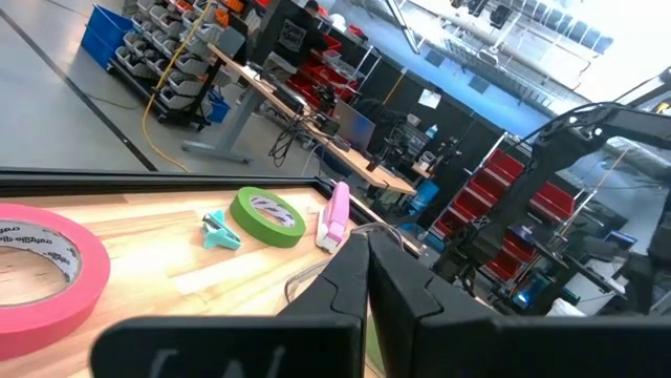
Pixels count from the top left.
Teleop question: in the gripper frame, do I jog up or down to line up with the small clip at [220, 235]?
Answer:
Down
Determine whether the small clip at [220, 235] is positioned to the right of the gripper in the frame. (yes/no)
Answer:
No
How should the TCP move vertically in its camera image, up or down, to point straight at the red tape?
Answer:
Down
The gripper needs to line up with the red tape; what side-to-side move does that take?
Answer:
Left by 19.6 centimeters
